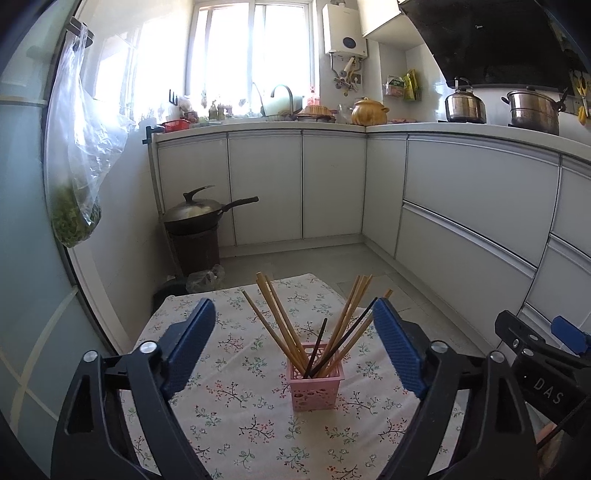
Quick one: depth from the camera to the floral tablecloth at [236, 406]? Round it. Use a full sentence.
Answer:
Along the camera's viewing axis, the floral tablecloth at [236, 406] is 30 cm out.
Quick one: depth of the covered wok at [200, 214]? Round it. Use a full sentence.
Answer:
Along the camera's viewing axis, the covered wok at [200, 214] is 91 cm out.
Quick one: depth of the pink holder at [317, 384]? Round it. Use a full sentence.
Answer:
Along the camera's viewing axis, the pink holder at [317, 384] is 26 cm out.
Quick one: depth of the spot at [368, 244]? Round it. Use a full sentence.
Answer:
Along the camera's viewing axis, the spot at [368, 244] is 148 cm out.
